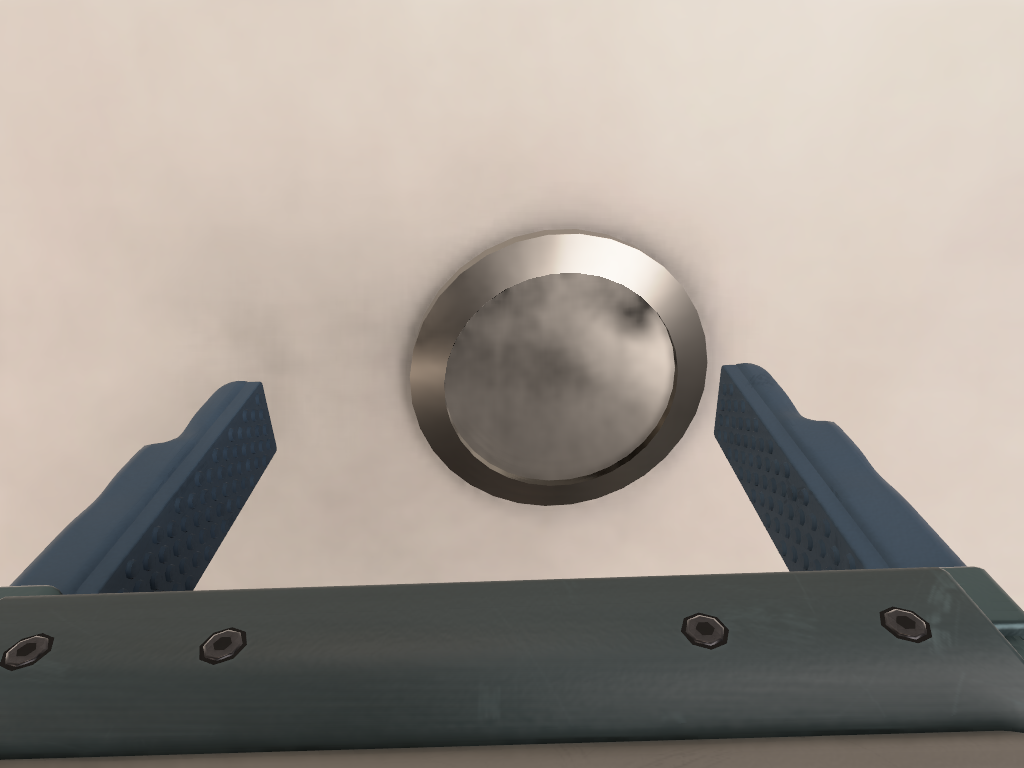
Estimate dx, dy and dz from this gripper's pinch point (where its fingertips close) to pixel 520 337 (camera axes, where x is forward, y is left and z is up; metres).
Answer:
(0.027, -0.007, 0.019)

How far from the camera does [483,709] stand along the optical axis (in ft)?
0.200

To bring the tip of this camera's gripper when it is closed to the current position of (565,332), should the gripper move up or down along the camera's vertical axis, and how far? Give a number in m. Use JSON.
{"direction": "up", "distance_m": 0.021}

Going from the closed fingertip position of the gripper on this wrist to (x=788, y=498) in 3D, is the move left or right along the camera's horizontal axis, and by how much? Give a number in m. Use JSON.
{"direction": "right", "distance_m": 0.056}

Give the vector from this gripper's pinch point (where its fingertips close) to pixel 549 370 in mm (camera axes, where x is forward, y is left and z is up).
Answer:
(32, -16, 10)

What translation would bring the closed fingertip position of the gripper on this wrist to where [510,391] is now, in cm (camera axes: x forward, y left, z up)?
(3.4, -0.4, 0.4)

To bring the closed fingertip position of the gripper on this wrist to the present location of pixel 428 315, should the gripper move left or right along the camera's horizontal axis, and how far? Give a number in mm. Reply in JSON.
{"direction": "left", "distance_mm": 19}

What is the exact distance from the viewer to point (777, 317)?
0.201 meters

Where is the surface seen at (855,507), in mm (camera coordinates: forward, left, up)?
(105, -55, -20)

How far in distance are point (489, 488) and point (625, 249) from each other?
86 millimetres

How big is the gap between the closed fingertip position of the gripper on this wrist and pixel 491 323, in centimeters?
3.3

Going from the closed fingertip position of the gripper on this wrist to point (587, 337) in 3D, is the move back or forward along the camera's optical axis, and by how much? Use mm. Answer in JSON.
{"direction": "forward", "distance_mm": 28}

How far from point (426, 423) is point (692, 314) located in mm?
85

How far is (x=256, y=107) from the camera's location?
16.4 centimetres

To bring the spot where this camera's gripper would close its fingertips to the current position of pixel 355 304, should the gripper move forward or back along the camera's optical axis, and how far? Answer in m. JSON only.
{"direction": "forward", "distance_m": 0.024}

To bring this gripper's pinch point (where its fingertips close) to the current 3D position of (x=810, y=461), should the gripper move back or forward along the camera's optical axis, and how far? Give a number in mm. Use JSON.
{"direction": "back", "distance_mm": 45}

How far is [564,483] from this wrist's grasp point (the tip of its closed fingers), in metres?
0.058

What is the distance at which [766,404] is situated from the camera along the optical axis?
13.9 centimetres

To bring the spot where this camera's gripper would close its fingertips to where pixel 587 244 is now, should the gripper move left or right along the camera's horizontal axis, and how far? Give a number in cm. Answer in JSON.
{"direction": "right", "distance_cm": 2.5}

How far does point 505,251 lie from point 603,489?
0.085 meters
